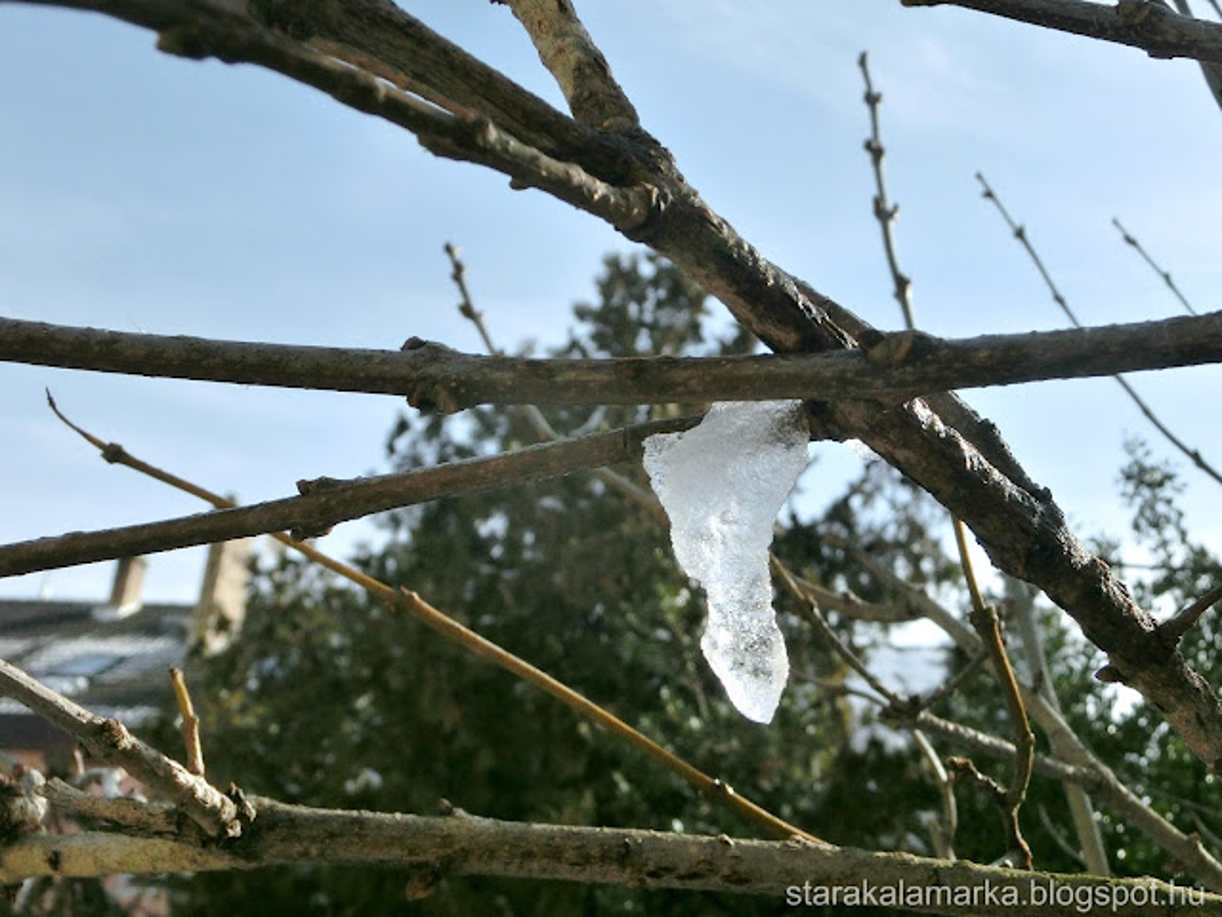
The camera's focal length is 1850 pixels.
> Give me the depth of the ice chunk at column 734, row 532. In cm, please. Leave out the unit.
42.7
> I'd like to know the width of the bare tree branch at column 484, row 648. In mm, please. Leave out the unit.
4
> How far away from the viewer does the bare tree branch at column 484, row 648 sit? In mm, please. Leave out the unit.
490
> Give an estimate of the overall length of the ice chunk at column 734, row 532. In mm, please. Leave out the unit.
71
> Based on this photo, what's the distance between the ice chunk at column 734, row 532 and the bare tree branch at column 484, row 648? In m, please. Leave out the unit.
0.094
